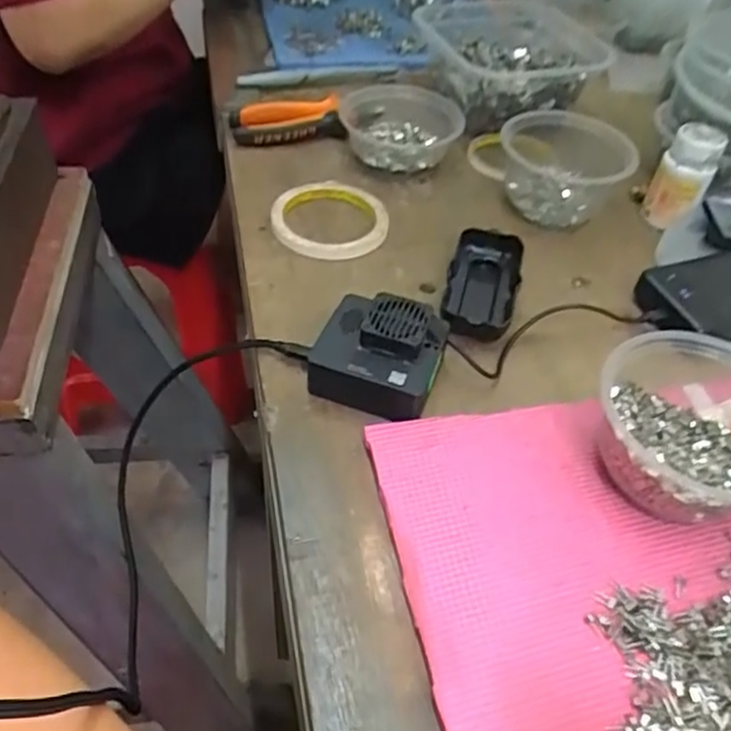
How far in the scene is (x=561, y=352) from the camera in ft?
1.615

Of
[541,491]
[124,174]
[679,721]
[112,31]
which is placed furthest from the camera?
[124,174]

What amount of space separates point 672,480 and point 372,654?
0.180 m

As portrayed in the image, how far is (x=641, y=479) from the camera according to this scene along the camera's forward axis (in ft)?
1.185

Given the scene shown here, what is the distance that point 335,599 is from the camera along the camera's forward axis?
35.0cm

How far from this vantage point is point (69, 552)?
23.54 inches

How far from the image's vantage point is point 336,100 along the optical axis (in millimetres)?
625

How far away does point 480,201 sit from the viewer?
1.839ft

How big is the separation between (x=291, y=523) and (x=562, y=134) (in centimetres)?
50.0

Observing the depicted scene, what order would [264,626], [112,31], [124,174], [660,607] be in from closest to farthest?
[660,607] < [112,31] < [124,174] < [264,626]

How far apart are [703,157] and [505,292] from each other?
0.672 feet

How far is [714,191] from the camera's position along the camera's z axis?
0.602 meters

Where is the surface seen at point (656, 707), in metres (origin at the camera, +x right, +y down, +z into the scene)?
(0.136, 0.160, 0.312)

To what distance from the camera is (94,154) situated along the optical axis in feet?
2.558

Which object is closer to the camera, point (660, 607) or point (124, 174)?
point (660, 607)

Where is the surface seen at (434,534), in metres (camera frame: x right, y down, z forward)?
(0.038, 0.093, 0.368)

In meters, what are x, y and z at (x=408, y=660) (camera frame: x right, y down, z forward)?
(0.022, 0.148, 0.334)

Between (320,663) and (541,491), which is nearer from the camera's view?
(320,663)

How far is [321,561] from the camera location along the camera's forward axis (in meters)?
0.364

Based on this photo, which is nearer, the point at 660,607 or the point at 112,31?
the point at 660,607

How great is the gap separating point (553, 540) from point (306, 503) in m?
0.141

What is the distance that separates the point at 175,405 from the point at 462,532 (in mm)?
661

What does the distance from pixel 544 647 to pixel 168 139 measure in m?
0.721
